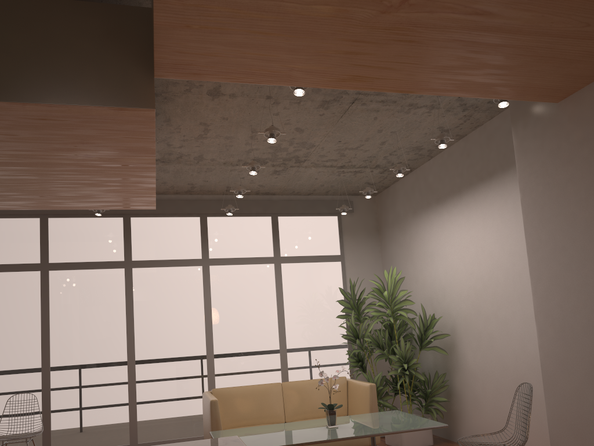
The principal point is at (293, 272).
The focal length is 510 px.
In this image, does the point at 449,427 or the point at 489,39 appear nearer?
the point at 489,39

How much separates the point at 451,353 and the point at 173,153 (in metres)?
3.89

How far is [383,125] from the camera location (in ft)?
16.8

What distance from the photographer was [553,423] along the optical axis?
3.54 metres

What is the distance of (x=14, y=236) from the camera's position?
21.3ft

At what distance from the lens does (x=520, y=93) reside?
10.6 feet

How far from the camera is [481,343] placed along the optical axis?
17.9 feet

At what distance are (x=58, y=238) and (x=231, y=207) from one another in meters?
2.31

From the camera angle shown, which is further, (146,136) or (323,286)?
(323,286)

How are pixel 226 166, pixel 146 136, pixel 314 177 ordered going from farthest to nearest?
1. pixel 314 177
2. pixel 226 166
3. pixel 146 136

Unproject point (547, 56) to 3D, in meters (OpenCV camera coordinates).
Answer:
(1.38, -1.17, 2.78)

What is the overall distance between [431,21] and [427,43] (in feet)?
0.62

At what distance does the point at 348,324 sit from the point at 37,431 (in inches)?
160

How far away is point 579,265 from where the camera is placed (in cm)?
327

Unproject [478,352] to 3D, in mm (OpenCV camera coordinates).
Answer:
(1992, 855, 5515)

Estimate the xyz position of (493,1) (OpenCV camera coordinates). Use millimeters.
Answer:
(885, -1198, 2263)

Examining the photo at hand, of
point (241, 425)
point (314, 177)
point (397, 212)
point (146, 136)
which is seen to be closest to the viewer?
point (146, 136)

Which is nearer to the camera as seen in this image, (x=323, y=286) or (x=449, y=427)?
(x=449, y=427)

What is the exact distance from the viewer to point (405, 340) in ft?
21.1

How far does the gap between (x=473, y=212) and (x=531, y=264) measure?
1932 millimetres

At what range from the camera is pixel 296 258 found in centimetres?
741

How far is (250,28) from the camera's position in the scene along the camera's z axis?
2.34m

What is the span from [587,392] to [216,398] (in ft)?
10.8
